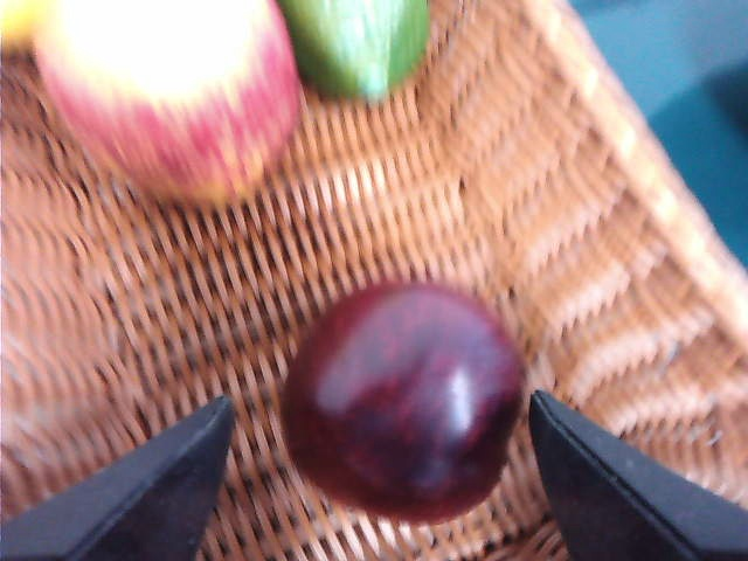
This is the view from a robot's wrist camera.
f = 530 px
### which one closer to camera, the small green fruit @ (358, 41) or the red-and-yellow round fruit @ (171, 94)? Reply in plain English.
Measured from the camera, the closer of the small green fruit @ (358, 41) and the red-and-yellow round fruit @ (171, 94) is the red-and-yellow round fruit.

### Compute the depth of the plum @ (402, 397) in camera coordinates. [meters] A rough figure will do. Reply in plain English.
From the lens, the plum @ (402, 397) is about 0.12 m away.

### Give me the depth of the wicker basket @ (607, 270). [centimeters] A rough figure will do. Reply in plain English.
The wicker basket @ (607, 270) has a depth from the camera of 16 cm.

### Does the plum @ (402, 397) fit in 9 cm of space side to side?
Yes.

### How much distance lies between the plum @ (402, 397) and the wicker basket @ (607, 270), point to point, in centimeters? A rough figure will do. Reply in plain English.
As the crow flies, the plum @ (402, 397) to the wicker basket @ (607, 270) is 8 cm.

